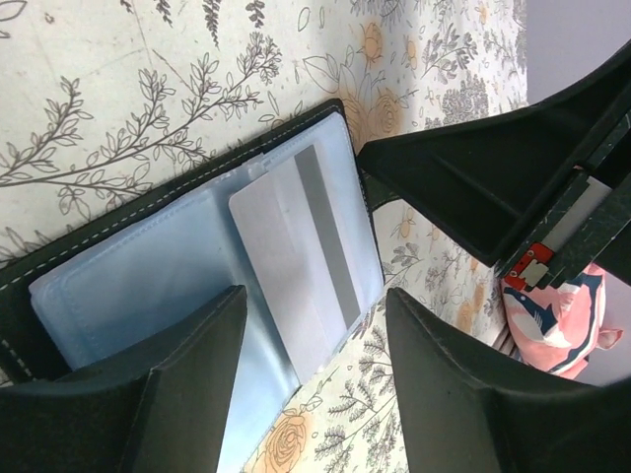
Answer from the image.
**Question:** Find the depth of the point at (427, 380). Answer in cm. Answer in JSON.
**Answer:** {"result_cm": 9.2}

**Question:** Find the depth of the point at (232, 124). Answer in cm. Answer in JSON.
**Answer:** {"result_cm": 15.0}

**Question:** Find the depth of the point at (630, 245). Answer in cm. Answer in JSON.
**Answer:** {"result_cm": 15.1}

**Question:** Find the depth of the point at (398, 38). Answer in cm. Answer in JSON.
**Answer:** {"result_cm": 24.0}

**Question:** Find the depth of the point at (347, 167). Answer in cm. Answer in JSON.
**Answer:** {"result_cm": 18.7}

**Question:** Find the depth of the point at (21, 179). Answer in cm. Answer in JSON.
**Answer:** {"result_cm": 10.1}

